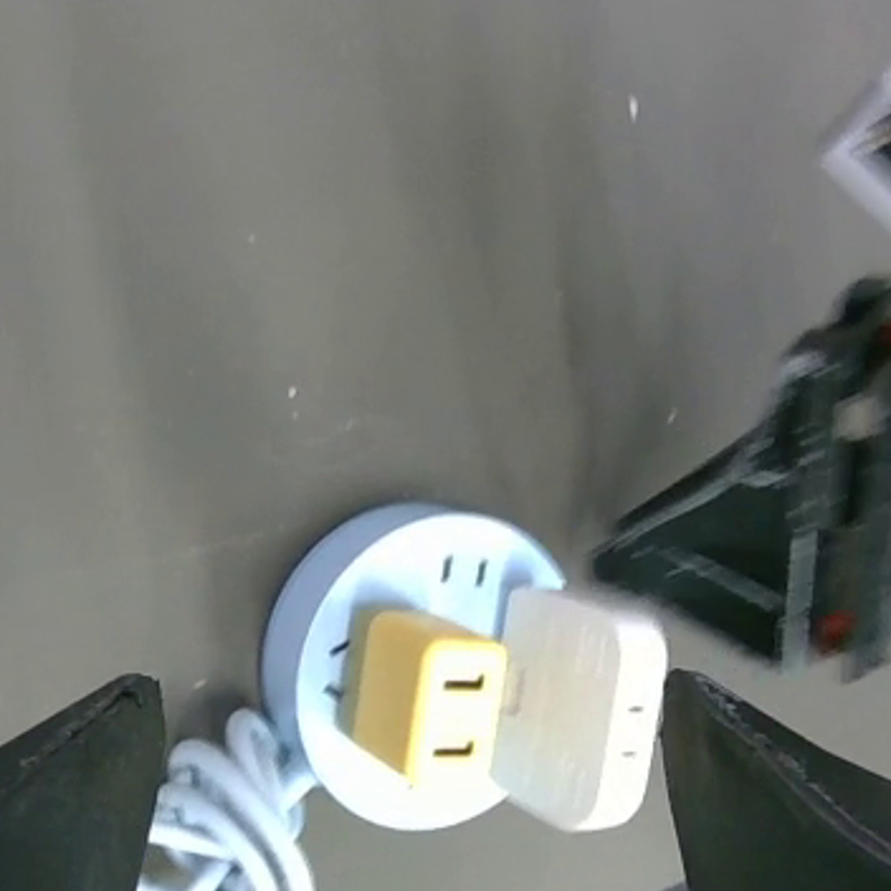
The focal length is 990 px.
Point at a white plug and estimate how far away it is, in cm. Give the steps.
Position in the image: (588, 659)
Edges: (571, 829), (589, 592)
Span in the image = √((589 − 571)² + (829 − 592)²) = 238 px
True span ≈ 6.7 cm
Depth = focal length × true span ÷ span in the image = 990 × 6.7 ÷ 238 = 27.9 cm
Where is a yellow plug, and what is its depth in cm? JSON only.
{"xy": [421, 707], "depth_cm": 25.2}
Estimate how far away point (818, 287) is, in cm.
38.6
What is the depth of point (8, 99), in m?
0.251
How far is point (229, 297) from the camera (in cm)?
28.5
